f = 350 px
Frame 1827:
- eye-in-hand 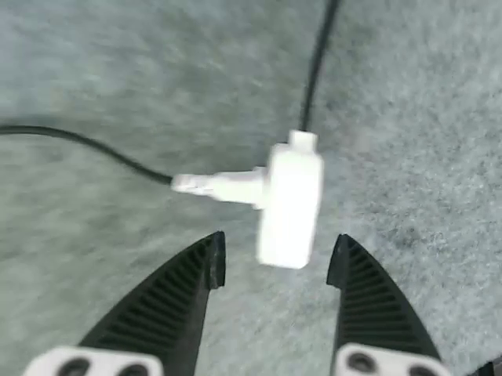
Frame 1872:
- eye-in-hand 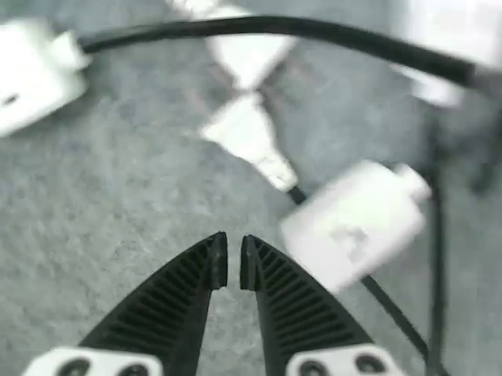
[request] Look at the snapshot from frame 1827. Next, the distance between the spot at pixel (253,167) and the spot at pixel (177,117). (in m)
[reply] 0.042 meters
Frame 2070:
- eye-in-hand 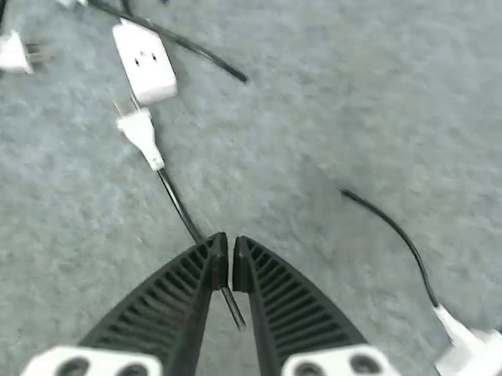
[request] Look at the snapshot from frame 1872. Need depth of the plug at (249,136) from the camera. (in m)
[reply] 0.131 meters
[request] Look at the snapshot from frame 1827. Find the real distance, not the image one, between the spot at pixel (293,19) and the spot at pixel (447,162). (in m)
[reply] 0.101 meters
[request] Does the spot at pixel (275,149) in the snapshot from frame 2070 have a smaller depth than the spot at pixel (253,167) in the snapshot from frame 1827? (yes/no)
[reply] no
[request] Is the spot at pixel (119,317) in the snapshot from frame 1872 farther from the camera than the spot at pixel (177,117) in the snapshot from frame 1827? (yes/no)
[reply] no
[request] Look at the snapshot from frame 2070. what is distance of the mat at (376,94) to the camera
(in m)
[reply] 0.301 meters
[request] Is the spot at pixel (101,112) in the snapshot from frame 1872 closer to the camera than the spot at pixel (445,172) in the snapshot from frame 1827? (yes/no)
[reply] yes
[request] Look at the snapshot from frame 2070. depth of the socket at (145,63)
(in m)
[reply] 0.240 meters
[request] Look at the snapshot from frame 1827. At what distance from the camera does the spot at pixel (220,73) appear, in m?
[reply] 0.156 meters
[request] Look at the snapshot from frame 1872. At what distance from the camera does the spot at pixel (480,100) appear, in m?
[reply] 0.139 meters
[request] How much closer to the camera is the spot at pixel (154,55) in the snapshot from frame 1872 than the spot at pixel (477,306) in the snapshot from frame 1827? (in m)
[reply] 0.072 meters
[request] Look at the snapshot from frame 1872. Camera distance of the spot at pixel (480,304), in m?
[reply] 0.180 meters
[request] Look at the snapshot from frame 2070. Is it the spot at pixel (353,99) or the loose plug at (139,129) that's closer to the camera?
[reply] the loose plug at (139,129)
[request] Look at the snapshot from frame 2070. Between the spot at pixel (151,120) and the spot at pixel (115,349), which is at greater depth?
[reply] the spot at pixel (151,120)
